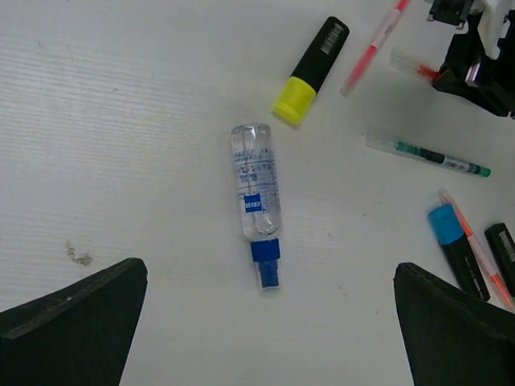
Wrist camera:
1. To crop away whatever lies beyond the pink pen at (394, 17), on the side opposite the yellow highlighter at (292, 104), which edge of the image would you trim, left or right?
right
2. To drag a cursor across this photo from the pink pen at (394, 17) to the yellow highlighter at (292, 104), which way would you move the mouse, left or right?
left
